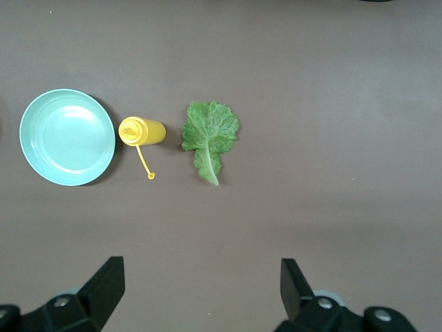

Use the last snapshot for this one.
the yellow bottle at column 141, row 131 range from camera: 422 mm.
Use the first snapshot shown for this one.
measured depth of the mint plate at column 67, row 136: 566 mm.
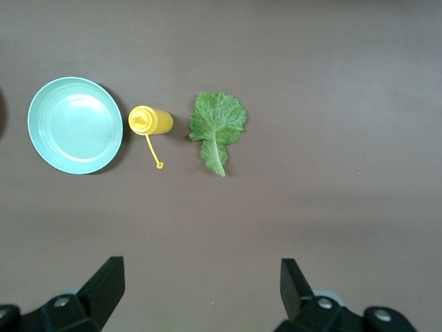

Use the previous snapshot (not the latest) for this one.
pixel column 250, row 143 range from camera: 567 mm.
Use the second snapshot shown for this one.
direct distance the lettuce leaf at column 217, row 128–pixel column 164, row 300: 428 mm.
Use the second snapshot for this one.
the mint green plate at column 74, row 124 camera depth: 568 mm.
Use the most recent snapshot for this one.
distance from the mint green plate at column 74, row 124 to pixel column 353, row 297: 743 mm.
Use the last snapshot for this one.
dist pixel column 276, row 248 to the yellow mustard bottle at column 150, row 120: 397 mm.
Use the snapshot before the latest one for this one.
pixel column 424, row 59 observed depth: 539 mm.
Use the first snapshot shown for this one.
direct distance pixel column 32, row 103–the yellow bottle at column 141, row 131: 293 mm.
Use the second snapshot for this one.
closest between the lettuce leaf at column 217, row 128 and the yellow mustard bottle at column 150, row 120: The yellow mustard bottle.
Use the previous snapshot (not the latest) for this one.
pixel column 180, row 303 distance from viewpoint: 619 mm.
